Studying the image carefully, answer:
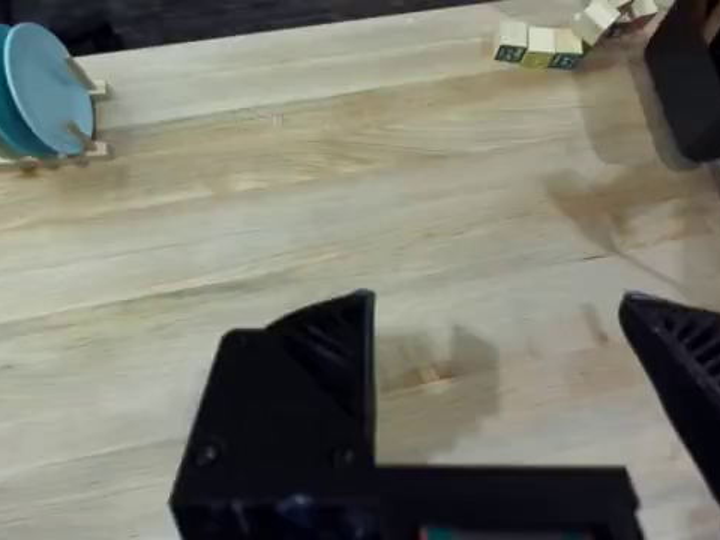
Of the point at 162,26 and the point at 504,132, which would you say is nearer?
the point at 504,132

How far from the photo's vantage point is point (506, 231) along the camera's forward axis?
0.57m

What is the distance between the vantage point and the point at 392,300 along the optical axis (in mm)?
551

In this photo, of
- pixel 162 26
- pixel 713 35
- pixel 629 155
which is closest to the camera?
pixel 713 35

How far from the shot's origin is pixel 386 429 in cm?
52.3

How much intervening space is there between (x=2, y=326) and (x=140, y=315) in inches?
5.04

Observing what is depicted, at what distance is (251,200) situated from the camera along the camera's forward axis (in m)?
0.57

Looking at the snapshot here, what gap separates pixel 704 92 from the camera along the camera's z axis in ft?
1.65

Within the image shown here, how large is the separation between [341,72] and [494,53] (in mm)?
177

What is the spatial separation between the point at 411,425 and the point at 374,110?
0.34 meters

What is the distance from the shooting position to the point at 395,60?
0.62 meters

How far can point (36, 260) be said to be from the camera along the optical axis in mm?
547

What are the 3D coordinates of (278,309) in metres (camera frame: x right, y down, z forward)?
(-0.081, 0.040, 0.545)

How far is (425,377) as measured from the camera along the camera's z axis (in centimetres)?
53.5

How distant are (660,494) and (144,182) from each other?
60.1cm

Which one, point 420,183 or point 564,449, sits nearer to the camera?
point 564,449

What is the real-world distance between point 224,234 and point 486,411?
0.32 meters

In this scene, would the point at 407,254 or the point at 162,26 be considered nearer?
the point at 407,254

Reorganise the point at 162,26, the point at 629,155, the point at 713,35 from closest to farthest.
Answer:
1. the point at 713,35
2. the point at 629,155
3. the point at 162,26

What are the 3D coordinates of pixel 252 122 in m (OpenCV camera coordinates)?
(-0.115, -0.159, 0.592)

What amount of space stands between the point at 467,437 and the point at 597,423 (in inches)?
5.19

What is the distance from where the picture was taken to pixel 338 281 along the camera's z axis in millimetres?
554

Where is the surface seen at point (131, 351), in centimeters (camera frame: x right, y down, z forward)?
(-21.9, 7.8, 52.9)
